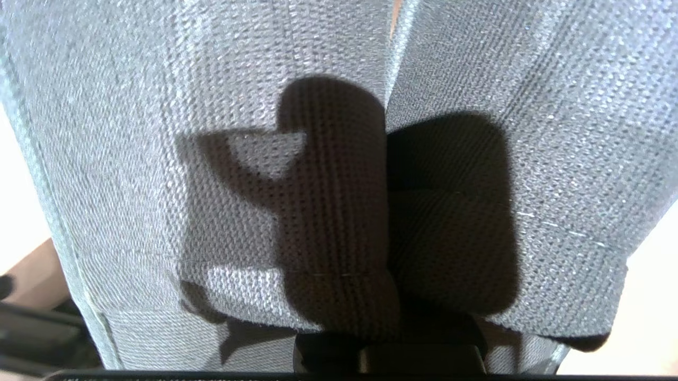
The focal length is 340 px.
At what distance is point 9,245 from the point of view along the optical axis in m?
0.558

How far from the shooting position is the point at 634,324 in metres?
0.468

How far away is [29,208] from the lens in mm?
540

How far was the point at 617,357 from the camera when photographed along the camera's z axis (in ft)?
1.578

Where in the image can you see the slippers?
[339, 159]
